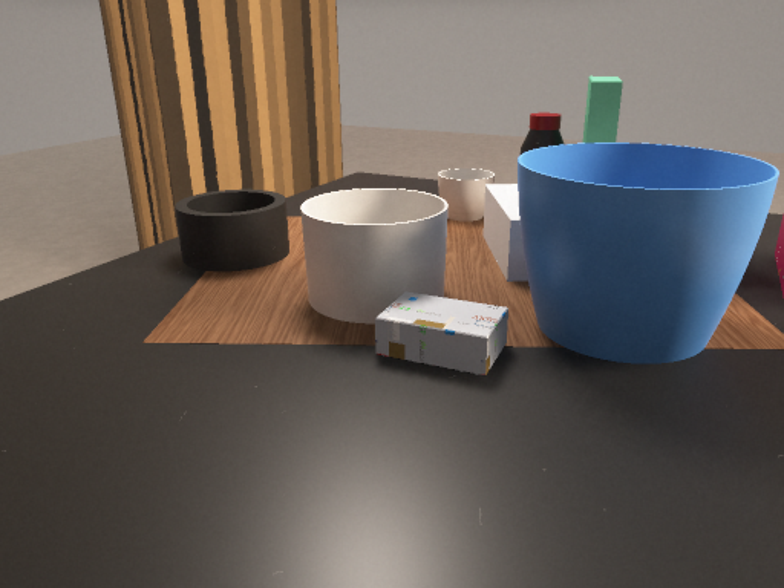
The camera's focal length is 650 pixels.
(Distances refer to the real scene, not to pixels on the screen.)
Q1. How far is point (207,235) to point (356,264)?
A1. 6.6 inches

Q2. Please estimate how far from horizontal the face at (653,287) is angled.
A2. 79 deg

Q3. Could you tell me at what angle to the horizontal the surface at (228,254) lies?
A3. 90 deg

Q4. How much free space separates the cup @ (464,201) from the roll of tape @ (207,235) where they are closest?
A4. 6.8 inches

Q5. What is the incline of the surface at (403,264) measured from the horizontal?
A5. 89 deg

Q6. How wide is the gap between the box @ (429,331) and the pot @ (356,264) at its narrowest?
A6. 0.3 inches

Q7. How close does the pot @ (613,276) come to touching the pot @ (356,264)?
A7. 2.0 inches

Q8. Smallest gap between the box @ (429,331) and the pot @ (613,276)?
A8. 0.9 inches

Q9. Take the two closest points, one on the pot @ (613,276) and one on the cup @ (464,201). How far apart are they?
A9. 7.5 inches

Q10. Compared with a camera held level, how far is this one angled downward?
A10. 22 deg

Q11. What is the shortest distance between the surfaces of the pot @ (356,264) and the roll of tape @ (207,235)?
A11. 2.6 inches

